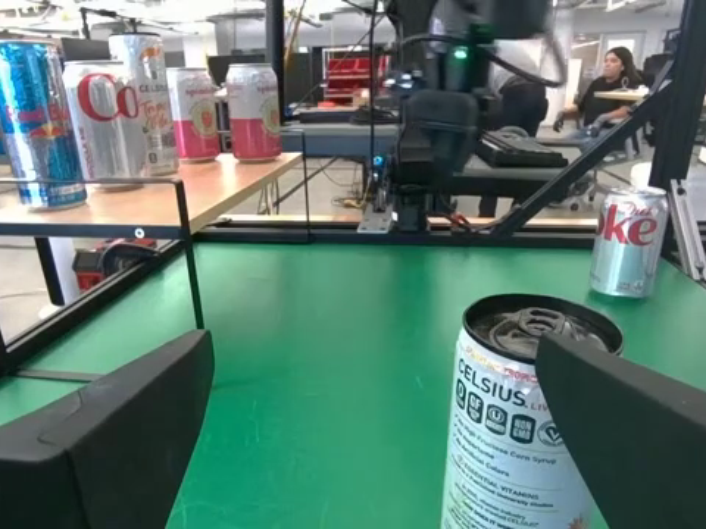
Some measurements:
Of the two sideways gaps around the tall can located at [24, 66], is the gap to the left border the smaller one?
Yes

Would cropping away the left half of this picture keep the tall can located at [24, 66] in view?
No

If the silver cola can located at [99, 83] were dragged vertically to the bottom of the photo, would the bottom-right quarter contain it?
No

To move the Coke can located at [634, 207] farther from the frame's centre, would a right or left pan of the camera help?
Left

Which should a helper touch first if told to work through the objects from right to left in this photo, the Coke can located at [634, 207] or the silver cola can located at [99, 83]?
The Coke can

